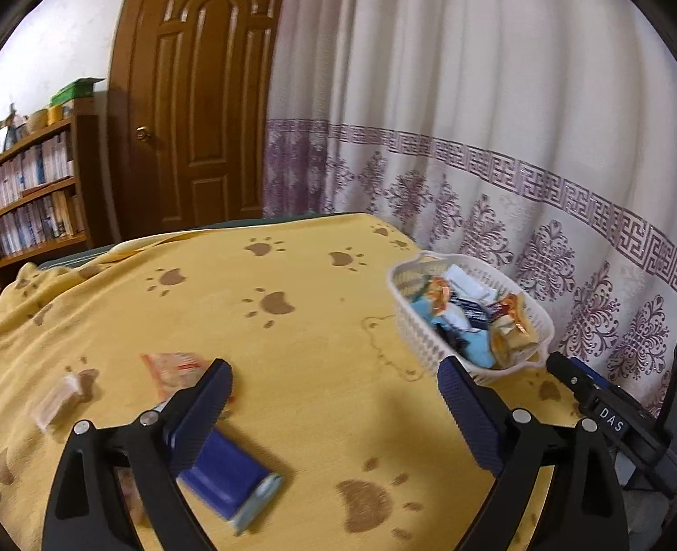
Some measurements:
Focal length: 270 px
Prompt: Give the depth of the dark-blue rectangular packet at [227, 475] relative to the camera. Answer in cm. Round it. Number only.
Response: 14

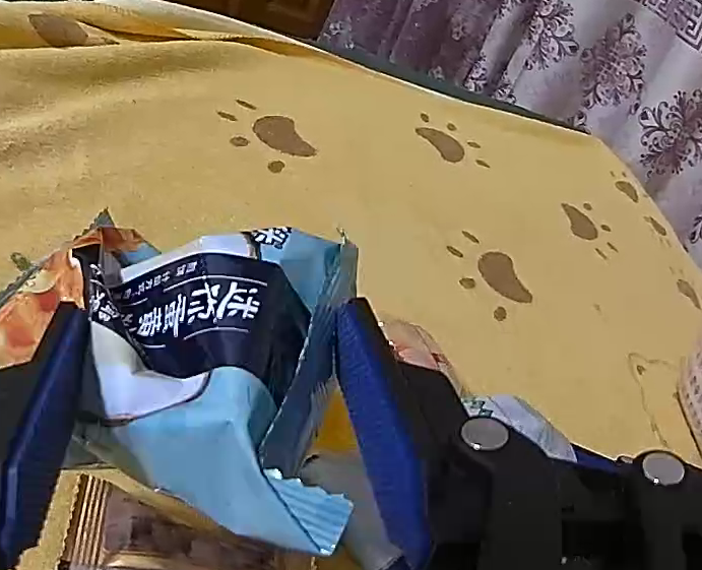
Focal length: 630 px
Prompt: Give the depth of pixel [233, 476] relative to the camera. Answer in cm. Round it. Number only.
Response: 10

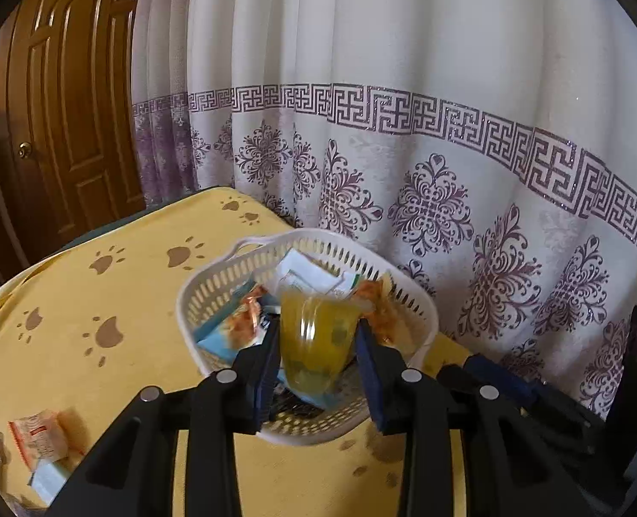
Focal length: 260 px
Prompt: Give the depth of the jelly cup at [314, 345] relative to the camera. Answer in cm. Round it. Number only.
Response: 11

